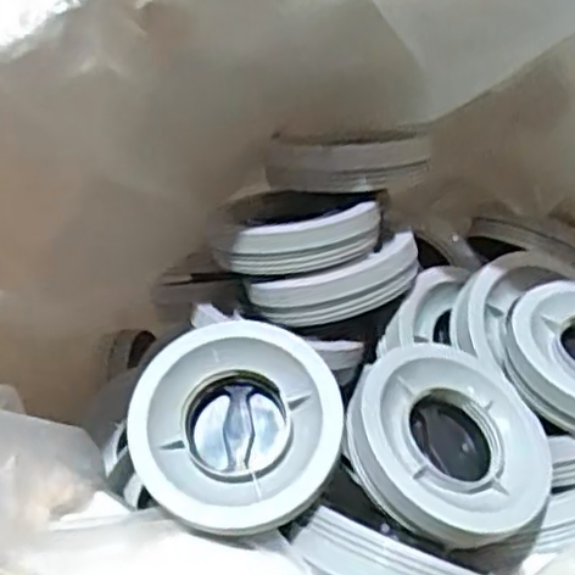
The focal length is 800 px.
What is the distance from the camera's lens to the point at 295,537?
1.611ft

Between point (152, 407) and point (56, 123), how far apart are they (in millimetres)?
184

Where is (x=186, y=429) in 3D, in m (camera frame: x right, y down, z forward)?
(-0.065, 0.091, 0.512)

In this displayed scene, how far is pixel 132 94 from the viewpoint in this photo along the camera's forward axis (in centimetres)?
46.9

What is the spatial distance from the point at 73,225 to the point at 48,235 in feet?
0.058

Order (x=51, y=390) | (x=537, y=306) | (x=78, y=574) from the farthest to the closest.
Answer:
(x=51, y=390), (x=537, y=306), (x=78, y=574)

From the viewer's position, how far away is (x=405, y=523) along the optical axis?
49.4cm

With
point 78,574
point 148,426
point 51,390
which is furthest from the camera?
point 51,390

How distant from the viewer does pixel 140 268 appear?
579mm

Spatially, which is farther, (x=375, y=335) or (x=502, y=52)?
(x=375, y=335)

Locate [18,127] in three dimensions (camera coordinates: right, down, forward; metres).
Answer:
(-0.150, -0.089, 0.442)

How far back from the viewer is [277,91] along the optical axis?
0.548m

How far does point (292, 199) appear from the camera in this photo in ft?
2.004

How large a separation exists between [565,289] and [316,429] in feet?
0.722

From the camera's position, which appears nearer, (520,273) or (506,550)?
(506,550)

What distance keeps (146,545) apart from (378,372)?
7.15 inches

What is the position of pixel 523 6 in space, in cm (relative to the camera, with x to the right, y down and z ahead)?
(13.3, -15.8, 45.6)

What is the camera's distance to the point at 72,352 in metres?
0.677

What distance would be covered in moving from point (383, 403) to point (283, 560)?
0.118 meters

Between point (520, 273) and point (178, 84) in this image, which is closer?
point (178, 84)

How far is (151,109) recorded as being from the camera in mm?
492

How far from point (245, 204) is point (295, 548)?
288 millimetres

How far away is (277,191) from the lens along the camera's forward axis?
0.626 m
